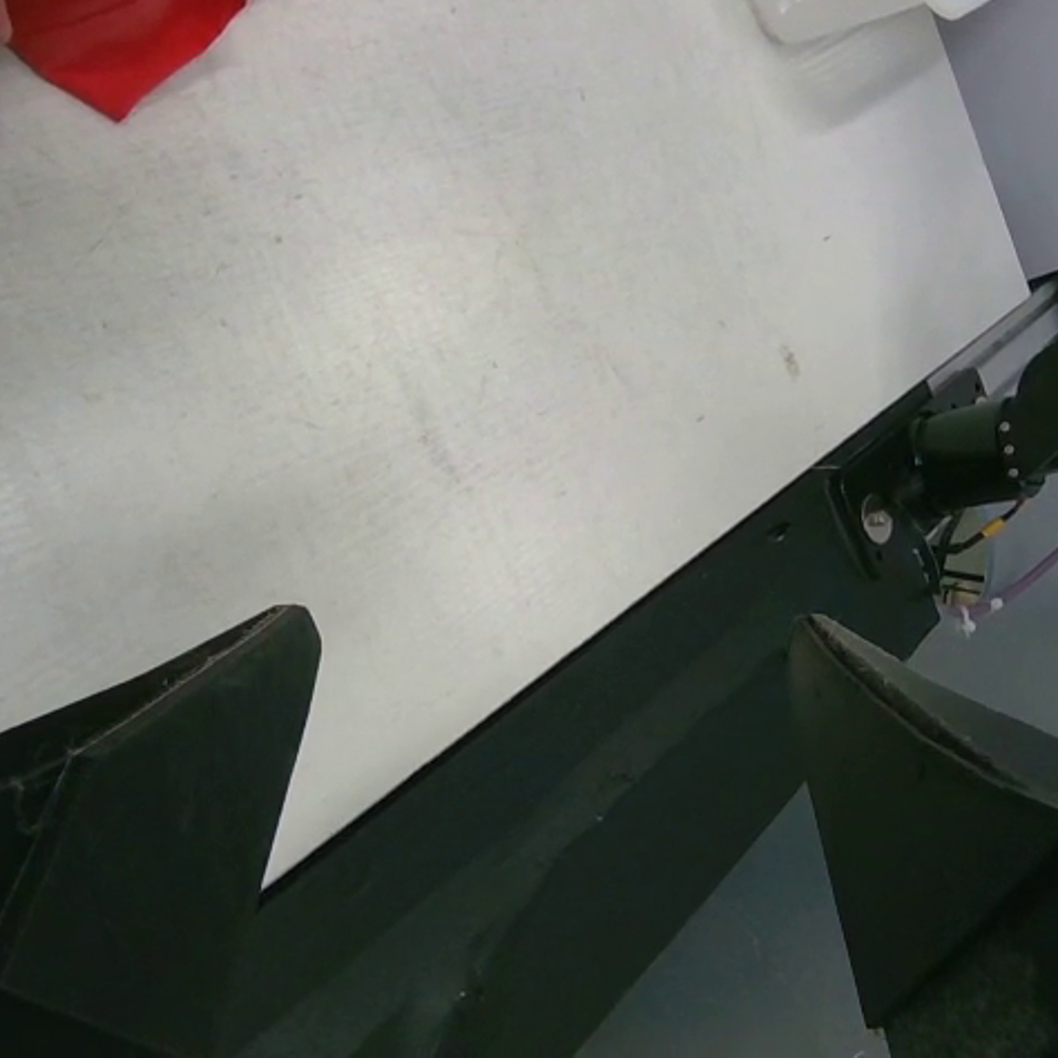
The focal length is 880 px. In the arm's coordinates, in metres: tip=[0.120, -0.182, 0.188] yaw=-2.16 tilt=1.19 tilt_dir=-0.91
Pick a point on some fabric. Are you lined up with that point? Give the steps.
Fabric: pixel (103, 43)
Where the gripper would land, going straight down: (227, 662)
Error right in the image ≈ -0.061 m
Error up in the image ≈ 0.185 m
Image right, in the arm's axes = (cos(yaw), sin(yaw)) = (cos(-2.16), sin(-2.16)) = (-0.556, -0.831)
Image up, in the arm's axes = (-sin(yaw), cos(yaw)) = (0.831, -0.556)
Move = error right · image right + error up · image up = -0.061 · (-0.556, -0.831) + 0.185 · (0.831, -0.556) = (0.188, -0.052) m
New position = tip + move = (0.120, -0.182) + (0.188, -0.052) = (0.308, -0.234) m
Length of the move = √(0.188² + (-0.052)²) = 0.195 m
Lined up (within 0.02 m)? 0.195 ≥ 0.02, so no
